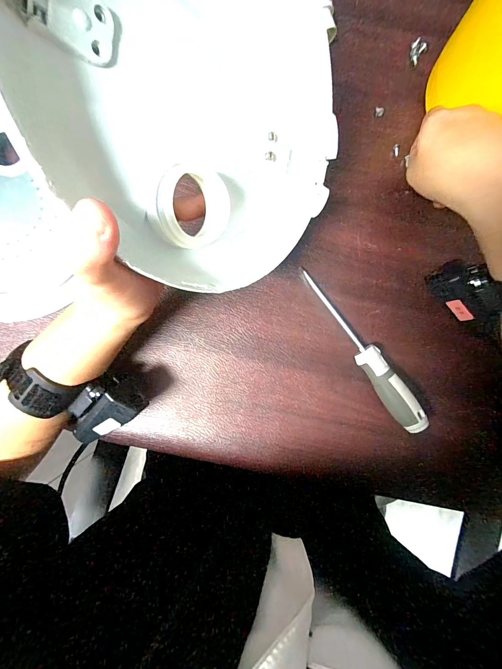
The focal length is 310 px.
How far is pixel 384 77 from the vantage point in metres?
0.333

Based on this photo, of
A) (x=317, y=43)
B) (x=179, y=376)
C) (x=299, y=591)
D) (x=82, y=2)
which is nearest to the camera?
(x=82, y=2)

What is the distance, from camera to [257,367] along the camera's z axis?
31.0 cm

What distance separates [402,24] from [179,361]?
42.5 cm

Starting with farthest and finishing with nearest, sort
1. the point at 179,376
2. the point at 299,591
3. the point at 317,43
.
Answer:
1. the point at 179,376
2. the point at 317,43
3. the point at 299,591

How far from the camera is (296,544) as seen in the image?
0.216m

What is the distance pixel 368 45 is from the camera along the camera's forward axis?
1.097 ft

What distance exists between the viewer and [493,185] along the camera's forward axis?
213 mm

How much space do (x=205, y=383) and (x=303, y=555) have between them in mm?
162

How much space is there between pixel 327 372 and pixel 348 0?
1.282 ft

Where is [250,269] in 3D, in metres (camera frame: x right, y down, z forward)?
(0.000, -0.046, 0.222)

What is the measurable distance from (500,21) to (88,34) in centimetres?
28.2

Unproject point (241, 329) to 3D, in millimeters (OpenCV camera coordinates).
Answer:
(-9, -5, 311)

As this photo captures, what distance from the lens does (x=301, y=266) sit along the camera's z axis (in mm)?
316

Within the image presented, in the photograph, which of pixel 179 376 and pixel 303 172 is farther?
pixel 179 376

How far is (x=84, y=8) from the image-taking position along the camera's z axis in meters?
0.130

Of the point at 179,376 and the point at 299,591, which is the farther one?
the point at 179,376

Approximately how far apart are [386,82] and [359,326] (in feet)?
0.862

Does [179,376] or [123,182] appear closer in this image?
[123,182]

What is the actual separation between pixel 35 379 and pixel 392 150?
389 millimetres

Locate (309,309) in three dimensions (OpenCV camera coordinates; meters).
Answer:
(0.059, -0.025, 0.315)

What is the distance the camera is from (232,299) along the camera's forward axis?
312 mm

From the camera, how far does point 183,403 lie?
1.009 ft
